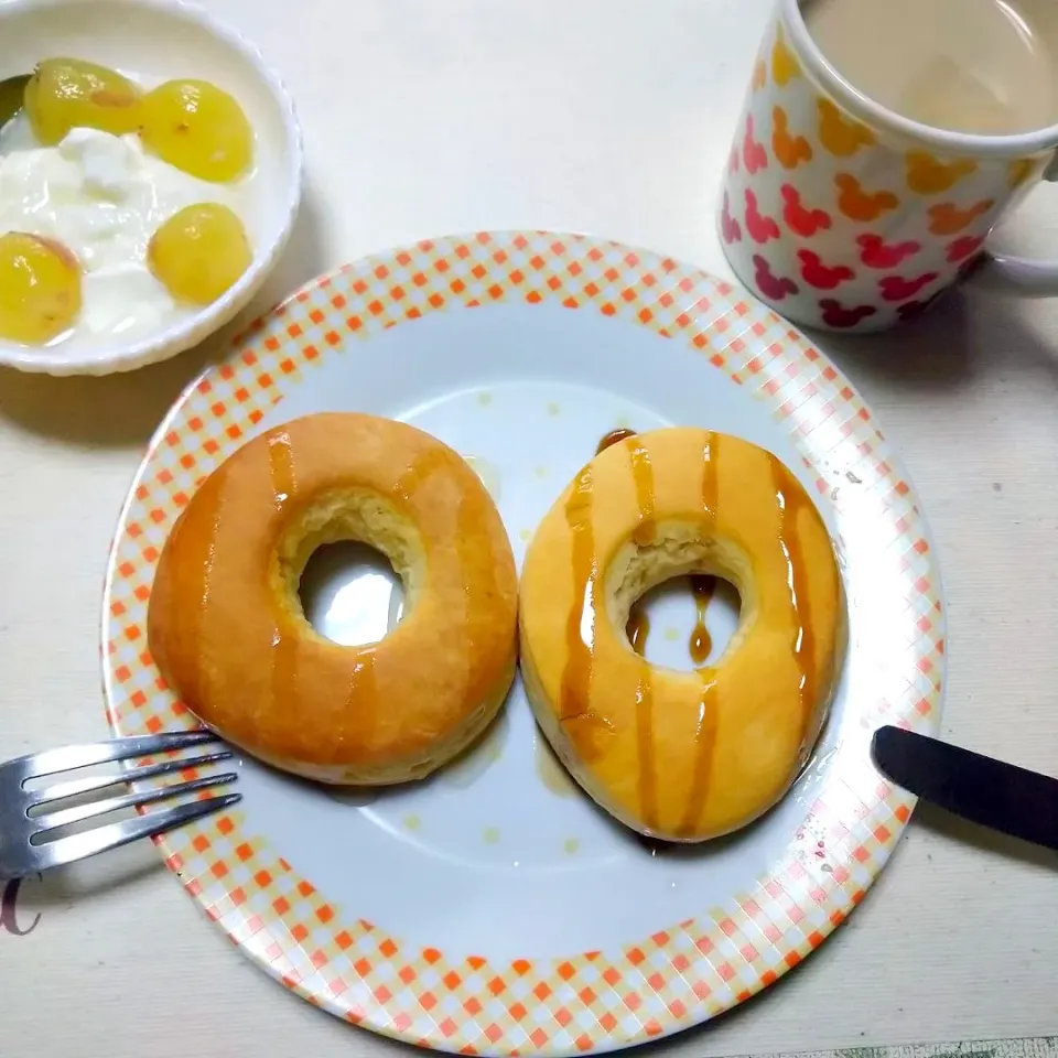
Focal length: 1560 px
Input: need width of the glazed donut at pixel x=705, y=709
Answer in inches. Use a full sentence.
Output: The real-world width of the glazed donut at pixel x=705, y=709 is close to 3.1 inches.
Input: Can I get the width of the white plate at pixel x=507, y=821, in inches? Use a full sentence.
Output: The width of the white plate at pixel x=507, y=821 is 8.1 inches.
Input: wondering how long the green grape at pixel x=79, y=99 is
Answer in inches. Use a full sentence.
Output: End to end, the green grape at pixel x=79, y=99 spans about 1.2 inches.
